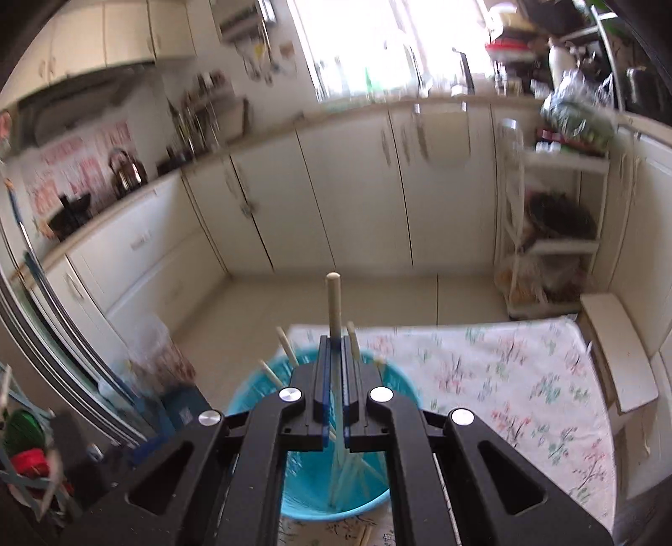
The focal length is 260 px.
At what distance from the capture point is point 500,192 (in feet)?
2.71

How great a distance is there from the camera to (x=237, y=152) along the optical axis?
3.476 ft

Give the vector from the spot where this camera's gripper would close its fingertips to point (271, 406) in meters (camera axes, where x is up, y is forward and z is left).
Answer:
(-0.002, -0.056, 0.022)

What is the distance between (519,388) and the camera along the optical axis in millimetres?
243

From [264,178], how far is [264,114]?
74.3 centimetres

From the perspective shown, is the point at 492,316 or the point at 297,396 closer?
the point at 297,396

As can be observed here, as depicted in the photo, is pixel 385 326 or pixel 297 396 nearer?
pixel 297 396

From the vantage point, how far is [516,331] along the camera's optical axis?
12.18 inches

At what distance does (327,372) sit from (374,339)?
0.29 metres

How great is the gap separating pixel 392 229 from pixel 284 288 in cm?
66.9

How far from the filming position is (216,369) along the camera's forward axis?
1013 millimetres

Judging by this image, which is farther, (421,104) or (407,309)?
(407,309)

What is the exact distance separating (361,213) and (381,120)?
16.33 inches

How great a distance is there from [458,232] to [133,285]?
5.001 ft

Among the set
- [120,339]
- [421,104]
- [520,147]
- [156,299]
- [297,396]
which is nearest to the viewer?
[297,396]

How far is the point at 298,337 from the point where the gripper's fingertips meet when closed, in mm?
303

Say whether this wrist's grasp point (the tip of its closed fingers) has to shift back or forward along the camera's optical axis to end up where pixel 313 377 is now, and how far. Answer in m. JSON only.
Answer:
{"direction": "back", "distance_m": 0.036}

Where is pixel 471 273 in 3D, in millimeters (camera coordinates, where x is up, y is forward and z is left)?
(53, 1103, -630)

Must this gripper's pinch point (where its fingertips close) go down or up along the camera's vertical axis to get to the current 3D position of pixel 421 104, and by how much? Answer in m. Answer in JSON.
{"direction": "up", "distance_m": 0.624}

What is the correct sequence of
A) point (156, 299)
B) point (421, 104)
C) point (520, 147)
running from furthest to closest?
point (156, 299) > point (421, 104) > point (520, 147)

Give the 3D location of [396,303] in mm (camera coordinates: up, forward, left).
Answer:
(-81, 1089, -256)

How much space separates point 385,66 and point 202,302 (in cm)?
180.3

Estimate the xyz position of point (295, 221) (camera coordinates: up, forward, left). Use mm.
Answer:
(301, 1218, 199)

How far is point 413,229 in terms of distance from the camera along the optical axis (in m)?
1.07

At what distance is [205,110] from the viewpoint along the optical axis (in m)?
1.38

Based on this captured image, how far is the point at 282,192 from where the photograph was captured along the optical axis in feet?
3.73

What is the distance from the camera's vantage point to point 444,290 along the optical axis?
3.521 ft
